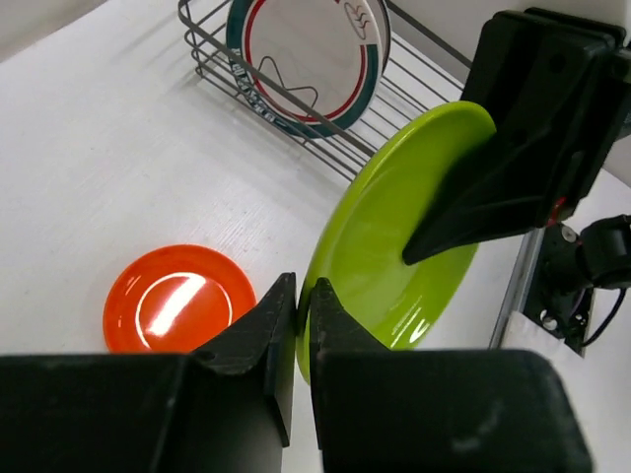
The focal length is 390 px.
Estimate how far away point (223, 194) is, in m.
0.47
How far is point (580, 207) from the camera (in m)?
0.68
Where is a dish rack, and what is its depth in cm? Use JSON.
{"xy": [415, 84], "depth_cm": 65.8}
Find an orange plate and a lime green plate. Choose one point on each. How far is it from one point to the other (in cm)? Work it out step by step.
Orange plate: at (182, 293), depth ≈ 41.4 cm
Lime green plate: at (392, 298), depth ≈ 22.1 cm
Offset in the image plane ≈ 19.0 cm
Depth offset = 41.4 - 22.1 = 19.3 cm
Total distance = sqrt(offset in the image plane^2 + depth offset^2) = sqrt(19.0^2 + 19.3^2) = 27.1 cm
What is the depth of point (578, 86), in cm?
16.1
